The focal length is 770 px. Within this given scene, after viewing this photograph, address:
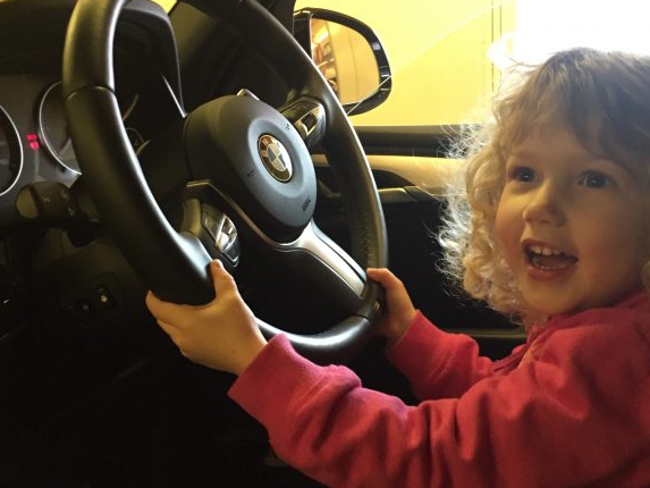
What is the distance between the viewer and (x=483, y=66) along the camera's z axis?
256cm

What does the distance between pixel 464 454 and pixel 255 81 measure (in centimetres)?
69

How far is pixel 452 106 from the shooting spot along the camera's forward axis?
253 centimetres

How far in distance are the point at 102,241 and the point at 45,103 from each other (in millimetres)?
253

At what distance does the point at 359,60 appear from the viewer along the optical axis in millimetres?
1345

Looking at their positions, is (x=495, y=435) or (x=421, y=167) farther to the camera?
(x=421, y=167)

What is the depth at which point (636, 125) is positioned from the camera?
0.69 metres

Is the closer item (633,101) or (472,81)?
(633,101)

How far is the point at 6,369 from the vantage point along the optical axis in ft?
2.85

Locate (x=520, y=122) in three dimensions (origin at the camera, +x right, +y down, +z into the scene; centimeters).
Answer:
(20, -13, 78)

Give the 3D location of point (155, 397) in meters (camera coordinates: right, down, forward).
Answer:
(-0.25, 0.23, 1.16)

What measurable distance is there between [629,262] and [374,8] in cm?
225

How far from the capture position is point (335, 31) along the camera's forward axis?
127 cm

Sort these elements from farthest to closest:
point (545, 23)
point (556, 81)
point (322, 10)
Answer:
point (545, 23) > point (322, 10) > point (556, 81)

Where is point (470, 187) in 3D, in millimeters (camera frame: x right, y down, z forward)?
(181, -70, 951)

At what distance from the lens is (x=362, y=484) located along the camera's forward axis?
0.65 meters

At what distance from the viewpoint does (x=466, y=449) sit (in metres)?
0.63

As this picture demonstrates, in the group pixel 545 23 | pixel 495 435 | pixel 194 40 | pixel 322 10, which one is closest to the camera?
pixel 495 435

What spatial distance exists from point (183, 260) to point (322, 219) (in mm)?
724

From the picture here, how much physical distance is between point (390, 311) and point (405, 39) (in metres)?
2.05

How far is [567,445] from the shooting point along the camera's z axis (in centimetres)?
61

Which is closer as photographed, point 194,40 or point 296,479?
point 194,40

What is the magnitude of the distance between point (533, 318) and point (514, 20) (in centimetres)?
197
